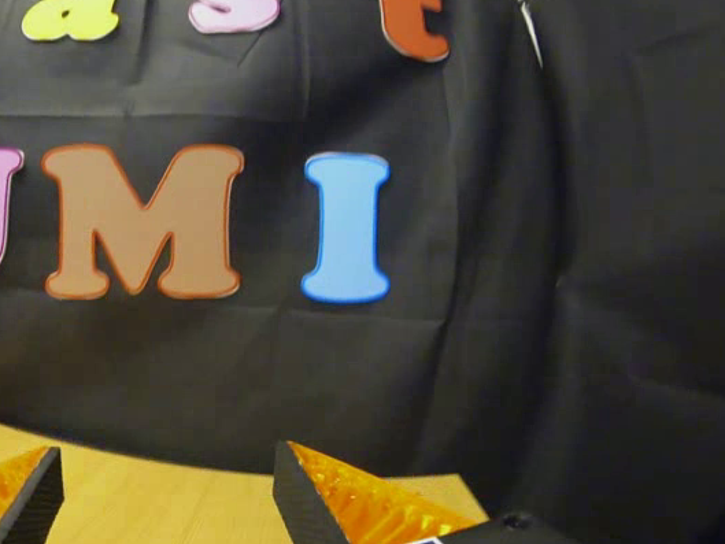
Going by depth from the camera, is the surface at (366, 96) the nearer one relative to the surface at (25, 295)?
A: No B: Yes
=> A
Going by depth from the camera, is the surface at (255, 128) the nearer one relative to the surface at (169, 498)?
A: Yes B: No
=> B
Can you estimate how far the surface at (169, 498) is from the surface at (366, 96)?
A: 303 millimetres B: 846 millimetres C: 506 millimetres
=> B
